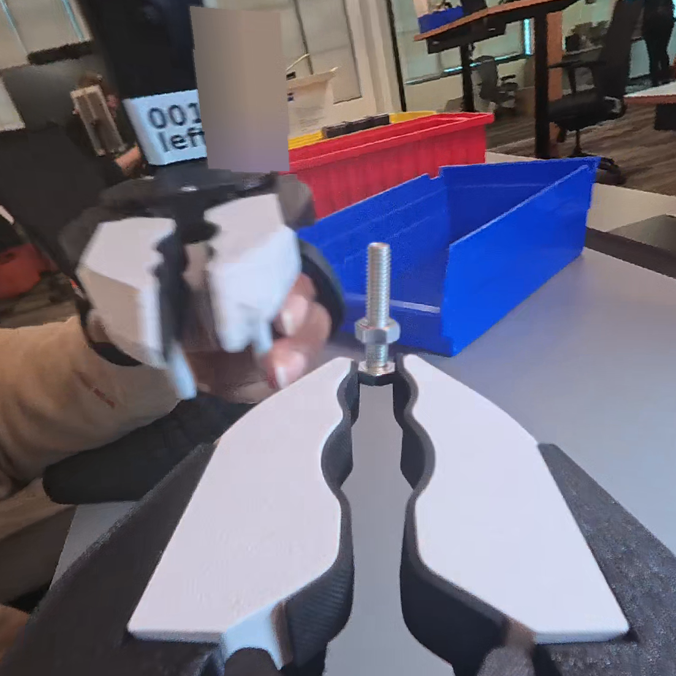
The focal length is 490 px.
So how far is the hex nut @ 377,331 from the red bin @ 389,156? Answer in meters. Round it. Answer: They're about 0.82 meters apart.
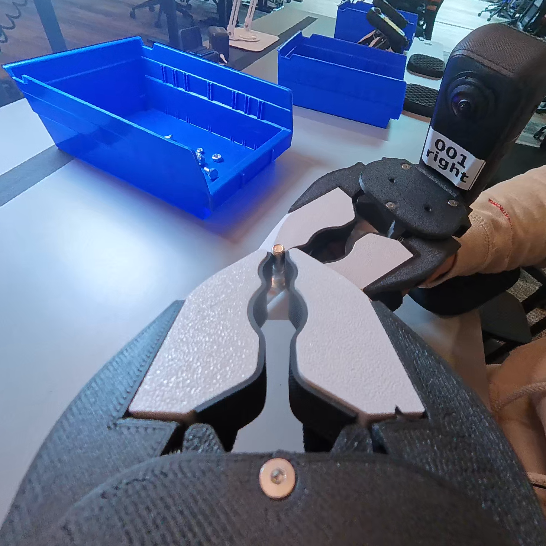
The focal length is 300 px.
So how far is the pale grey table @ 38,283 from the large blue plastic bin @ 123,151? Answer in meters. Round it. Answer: They're about 0.17 meters apart.
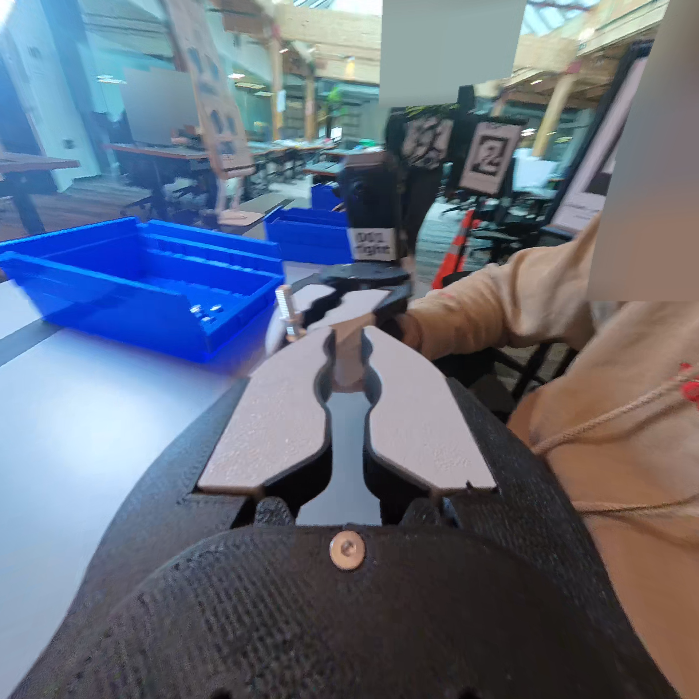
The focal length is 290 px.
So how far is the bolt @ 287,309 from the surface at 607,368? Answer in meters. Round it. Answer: They're about 0.28 meters apart.
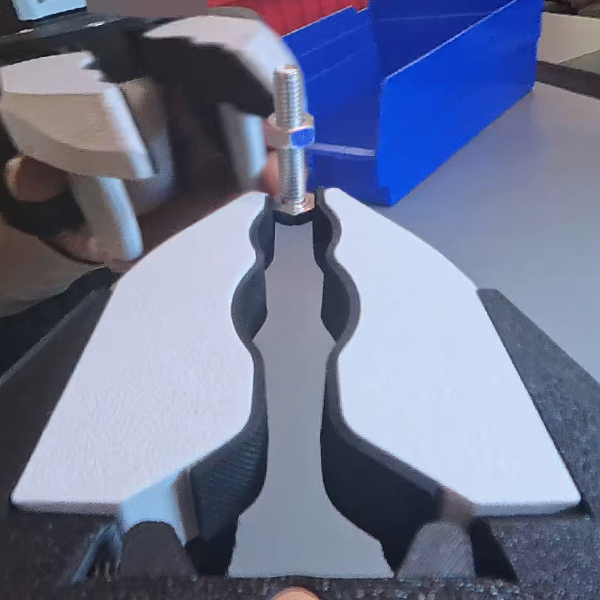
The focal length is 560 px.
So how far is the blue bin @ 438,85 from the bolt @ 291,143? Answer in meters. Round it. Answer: They're about 0.34 meters apart.
